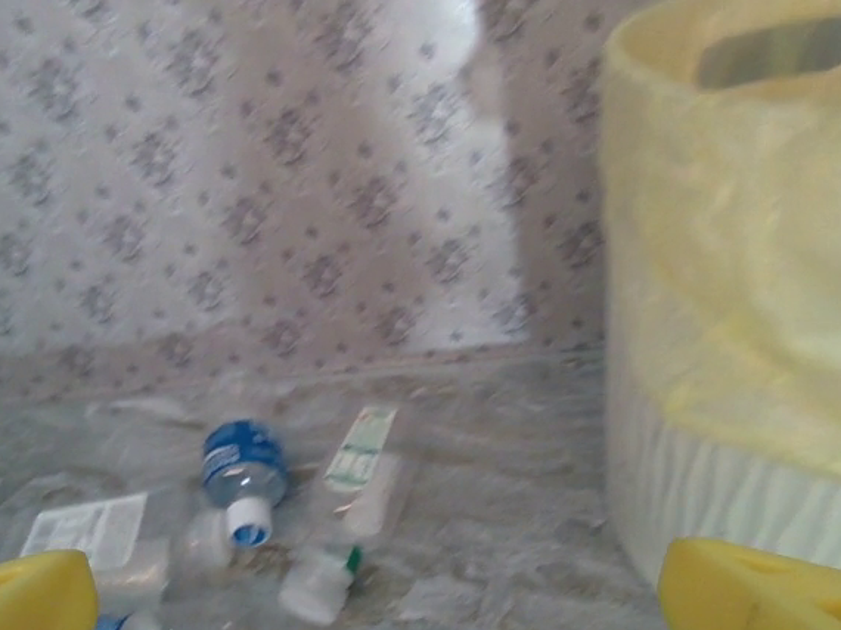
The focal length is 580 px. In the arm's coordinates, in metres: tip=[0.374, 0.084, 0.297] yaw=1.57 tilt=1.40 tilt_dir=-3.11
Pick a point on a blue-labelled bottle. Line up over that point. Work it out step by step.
Blue-labelled bottle: at (239, 465)
Spot straight below the gripper: below the image
Gap right in the image ≈ -0.137 m
Gap up in the image ≈ 0.243 m
Image right, in the arm's axes = (cos(yaw), sin(yaw)) = (cos(1.57), sin(1.57)) = (0.001, 1.000)
Image up, in the arm's axes = (-sin(yaw), cos(yaw)) = (-1.000, 0.001)
Move = gap right × image right + gap up × image up = -0.137 × (0.001, 1.000) + 0.243 × (-1.000, 0.001) = (-0.243, -0.137) m
Goal = tip + move = (0.374, 0.084) + (-0.243, -0.137) = (0.131, -0.053) m
Length of the move = √((-0.243)² + (-0.137)²) = 0.279 m
Lined up before the move (within 0.02 m)? 0.279 ≥ 0.02, so no
